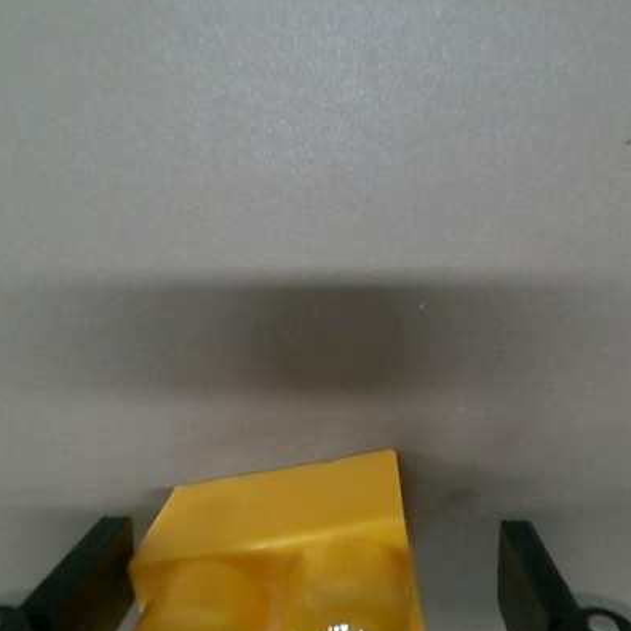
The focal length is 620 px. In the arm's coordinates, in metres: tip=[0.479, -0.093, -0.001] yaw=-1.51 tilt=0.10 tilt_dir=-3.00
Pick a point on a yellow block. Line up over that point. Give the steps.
Yellow block: at (281, 580)
Where the gripper would land: (319, 533)
Offset right in the image ≈ -0.006 m
Offset up in the image ≈ 0.007 m (as if seen from straight overhead; perspective puts the point's pixel below the landing spot)
Image right, in the arm's axes = (cos(yaw), sin(yaw)) = (cos(-1.51), sin(-1.51)) = (0.061, -0.998)
Image up, in the arm's axes = (-sin(yaw), cos(yaw)) = (0.998, 0.061)
Move = offset right × image right + offset up × image up = -0.006 × (0.061, -0.998) + 0.007 × (0.998, 0.061) = (0.007, 0.006) m
Target = tip + move = (0.479, -0.093) + (0.007, 0.006) = (0.486, -0.087) m
Distance to move = √(0.007² + 0.006²) = 0.009 m
Lined up before moving (within 0.02 m)? 0.009 < 0.02, so yes
